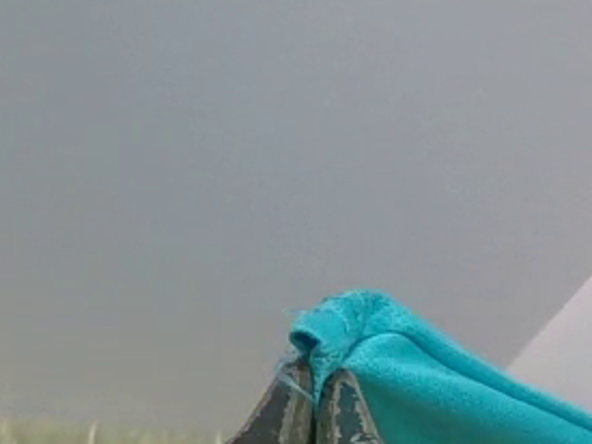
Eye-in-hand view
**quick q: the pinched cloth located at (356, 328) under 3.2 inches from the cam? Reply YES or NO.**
NO

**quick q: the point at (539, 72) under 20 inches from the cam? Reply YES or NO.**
NO

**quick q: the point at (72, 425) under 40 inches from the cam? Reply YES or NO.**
YES

